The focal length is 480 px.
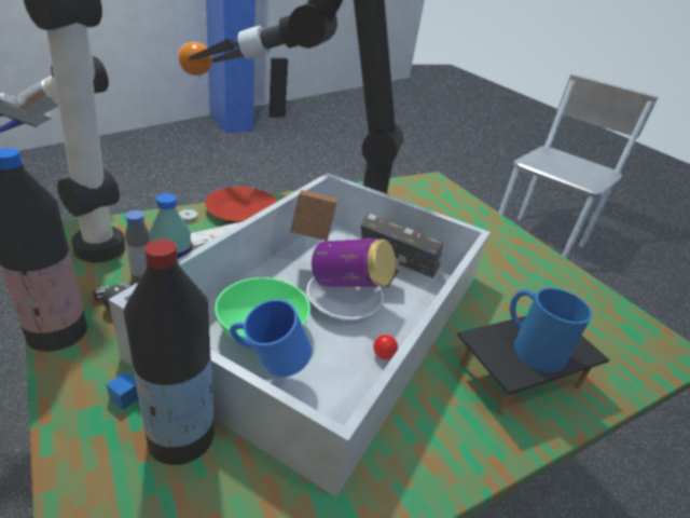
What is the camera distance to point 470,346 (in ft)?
2.523

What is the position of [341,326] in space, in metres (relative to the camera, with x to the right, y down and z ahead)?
(-0.007, 0.123, 0.876)

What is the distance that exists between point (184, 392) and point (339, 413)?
9.98 inches

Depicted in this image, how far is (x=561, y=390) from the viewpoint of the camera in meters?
0.818

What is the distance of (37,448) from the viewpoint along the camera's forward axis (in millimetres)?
618

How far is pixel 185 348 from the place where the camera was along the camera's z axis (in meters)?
0.516

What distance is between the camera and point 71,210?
2.919ft

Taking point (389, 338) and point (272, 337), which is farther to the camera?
point (389, 338)

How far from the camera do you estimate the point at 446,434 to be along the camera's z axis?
0.715 m

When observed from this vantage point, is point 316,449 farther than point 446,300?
No

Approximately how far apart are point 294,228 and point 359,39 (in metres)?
0.448

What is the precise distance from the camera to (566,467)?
4.981 ft

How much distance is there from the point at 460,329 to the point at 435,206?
1.644 feet

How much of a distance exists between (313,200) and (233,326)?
32.0 centimetres

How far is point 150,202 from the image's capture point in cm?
253.6

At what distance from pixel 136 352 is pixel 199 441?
17.4 centimetres

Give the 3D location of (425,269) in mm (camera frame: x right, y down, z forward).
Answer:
(172, 22, 1026)

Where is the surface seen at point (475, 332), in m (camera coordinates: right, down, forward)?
(0.218, 0.123, 0.798)

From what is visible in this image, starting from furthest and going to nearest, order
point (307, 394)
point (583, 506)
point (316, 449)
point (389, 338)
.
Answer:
point (583, 506) → point (389, 338) → point (307, 394) → point (316, 449)

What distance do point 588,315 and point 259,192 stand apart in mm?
816

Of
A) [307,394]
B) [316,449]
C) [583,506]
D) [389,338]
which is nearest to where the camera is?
[316,449]

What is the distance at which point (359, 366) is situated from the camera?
0.801 m

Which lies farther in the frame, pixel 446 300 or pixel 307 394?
pixel 446 300
